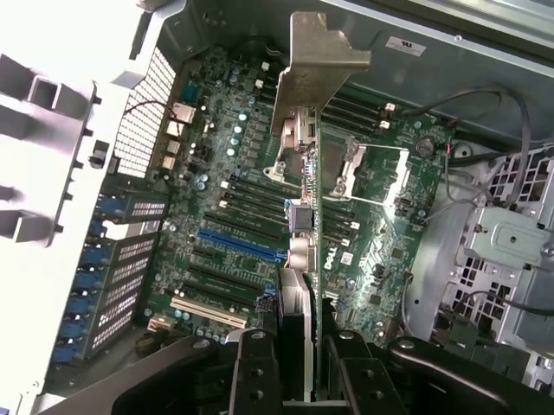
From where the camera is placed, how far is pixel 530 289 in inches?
12.38

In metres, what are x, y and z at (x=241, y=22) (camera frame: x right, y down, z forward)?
(-0.032, -0.179, 0.318)

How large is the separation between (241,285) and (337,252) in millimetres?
115

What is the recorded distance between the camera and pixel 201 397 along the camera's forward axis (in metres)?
0.097

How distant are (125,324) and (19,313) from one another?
152 mm

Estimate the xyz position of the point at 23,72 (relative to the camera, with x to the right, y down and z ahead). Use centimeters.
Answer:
(-28.8, -16.0, 38.5)

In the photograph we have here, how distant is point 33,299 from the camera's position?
1.320 ft

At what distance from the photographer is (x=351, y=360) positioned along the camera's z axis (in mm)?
91

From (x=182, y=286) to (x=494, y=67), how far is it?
1.173 feet

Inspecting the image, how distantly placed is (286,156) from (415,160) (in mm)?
147

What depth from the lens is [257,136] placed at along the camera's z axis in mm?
379

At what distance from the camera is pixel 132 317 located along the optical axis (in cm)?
38.1

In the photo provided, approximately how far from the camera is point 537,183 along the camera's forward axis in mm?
330

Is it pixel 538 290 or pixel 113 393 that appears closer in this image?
pixel 113 393

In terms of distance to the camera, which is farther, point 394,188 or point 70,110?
point 70,110

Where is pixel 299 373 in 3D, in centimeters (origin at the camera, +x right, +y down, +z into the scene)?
(0.8, 5.6, 11.8)

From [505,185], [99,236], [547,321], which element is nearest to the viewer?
[99,236]

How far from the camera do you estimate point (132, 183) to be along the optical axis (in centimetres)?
31.7

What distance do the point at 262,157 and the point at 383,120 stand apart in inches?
5.47

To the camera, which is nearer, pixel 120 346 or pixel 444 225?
pixel 120 346

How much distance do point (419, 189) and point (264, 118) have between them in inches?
7.60

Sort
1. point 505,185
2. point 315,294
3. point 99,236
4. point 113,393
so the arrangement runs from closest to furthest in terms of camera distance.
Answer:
point 113,393, point 315,294, point 99,236, point 505,185

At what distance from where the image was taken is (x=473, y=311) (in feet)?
1.174
